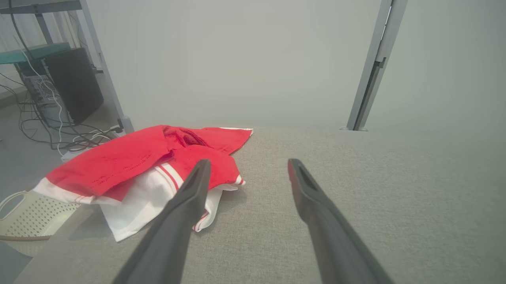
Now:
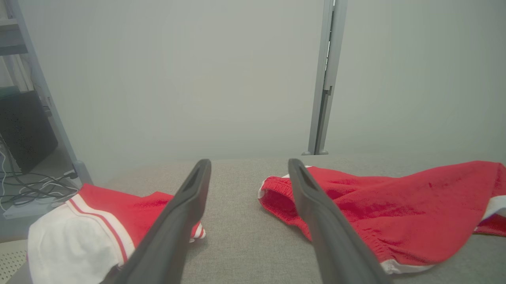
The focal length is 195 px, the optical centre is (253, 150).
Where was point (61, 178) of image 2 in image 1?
[108, 132]
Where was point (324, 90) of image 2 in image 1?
[376, 62]
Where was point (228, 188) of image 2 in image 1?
[268, 152]
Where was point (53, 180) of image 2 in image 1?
[102, 132]
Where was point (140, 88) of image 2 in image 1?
[184, 47]
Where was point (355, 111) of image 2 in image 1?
[407, 88]
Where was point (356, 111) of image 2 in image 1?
[409, 87]
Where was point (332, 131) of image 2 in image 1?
[377, 108]
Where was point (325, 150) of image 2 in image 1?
[365, 127]
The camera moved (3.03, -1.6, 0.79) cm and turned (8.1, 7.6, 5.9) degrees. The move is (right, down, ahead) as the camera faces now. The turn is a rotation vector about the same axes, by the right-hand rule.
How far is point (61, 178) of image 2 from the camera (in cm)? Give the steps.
Match in image 1: (108, 132)
Lens distortion: too large to triangulate
Depth ≈ 109.8 cm
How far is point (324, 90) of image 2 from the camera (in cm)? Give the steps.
Match in image 1: (376, 62)
Lens distortion: small
Corrected for the turn = (376, 62) rotated by (-8.1, -7.6, -5.9) degrees = (330, 89)
Disparity in x = 330 - 324 = 6 px, too small to triangulate
Depth ≈ 72.6 cm
